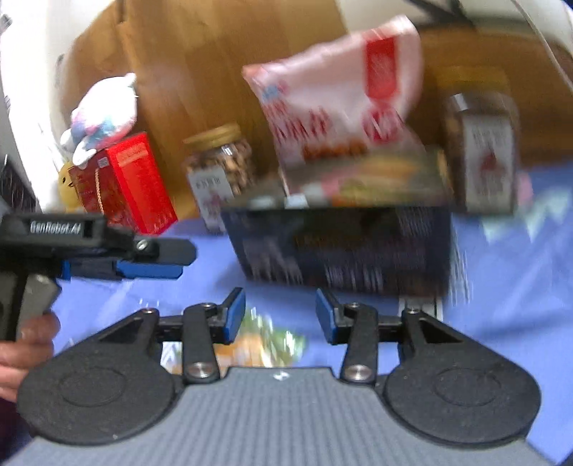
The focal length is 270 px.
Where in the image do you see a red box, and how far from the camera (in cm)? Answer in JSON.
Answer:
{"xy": [125, 182], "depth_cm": 41.0}

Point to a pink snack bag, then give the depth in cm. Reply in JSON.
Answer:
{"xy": [341, 101], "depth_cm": 27.4}

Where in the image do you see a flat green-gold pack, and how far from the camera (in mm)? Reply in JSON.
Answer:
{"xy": [369, 175], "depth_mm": 214}

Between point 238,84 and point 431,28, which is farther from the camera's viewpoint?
point 238,84

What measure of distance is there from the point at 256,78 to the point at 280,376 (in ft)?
1.216

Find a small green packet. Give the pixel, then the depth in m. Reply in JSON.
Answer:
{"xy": [265, 343], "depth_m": 0.179}

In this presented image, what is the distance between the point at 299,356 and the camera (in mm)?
171

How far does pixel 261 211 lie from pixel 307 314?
0.304 ft

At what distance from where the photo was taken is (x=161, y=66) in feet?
1.283

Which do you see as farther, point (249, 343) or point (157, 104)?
point (157, 104)

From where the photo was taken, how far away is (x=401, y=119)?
24.6cm

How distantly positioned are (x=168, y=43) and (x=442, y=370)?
53.9 centimetres

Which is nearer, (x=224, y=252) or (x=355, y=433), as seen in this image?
(x=355, y=433)

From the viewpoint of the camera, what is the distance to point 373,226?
0.171m

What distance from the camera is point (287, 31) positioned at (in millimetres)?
302

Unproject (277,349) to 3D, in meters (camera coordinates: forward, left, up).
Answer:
(0.178, 0.002, -0.085)

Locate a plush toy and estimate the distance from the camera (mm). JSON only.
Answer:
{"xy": [105, 110], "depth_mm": 357}

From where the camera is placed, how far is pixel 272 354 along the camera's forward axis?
0.173 meters

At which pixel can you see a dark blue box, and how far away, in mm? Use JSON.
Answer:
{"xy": [341, 247], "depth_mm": 193}

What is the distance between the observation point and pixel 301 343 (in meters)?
0.180

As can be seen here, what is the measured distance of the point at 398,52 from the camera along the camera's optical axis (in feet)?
0.758

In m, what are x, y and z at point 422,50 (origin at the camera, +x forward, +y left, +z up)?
(0.244, -0.181, 0.229)

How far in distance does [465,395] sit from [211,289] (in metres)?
0.266
